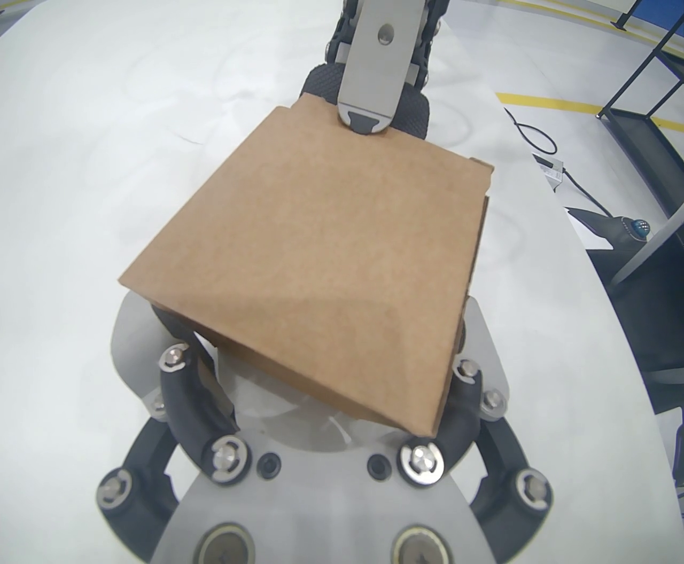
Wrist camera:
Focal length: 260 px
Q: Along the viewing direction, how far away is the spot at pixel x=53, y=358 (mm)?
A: It's roughly 116 millimeters from the lens.
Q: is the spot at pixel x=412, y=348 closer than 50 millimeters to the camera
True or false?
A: false
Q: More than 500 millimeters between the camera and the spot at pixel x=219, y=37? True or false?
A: false
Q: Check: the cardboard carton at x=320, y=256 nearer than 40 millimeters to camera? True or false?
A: false
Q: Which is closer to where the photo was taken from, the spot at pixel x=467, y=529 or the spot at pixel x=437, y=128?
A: It's the spot at pixel x=467, y=529.
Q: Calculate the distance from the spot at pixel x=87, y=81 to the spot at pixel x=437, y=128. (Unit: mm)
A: 317 millimeters or so.
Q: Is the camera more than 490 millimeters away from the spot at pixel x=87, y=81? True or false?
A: false
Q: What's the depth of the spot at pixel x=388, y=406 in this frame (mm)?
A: Roughly 65 millimeters.
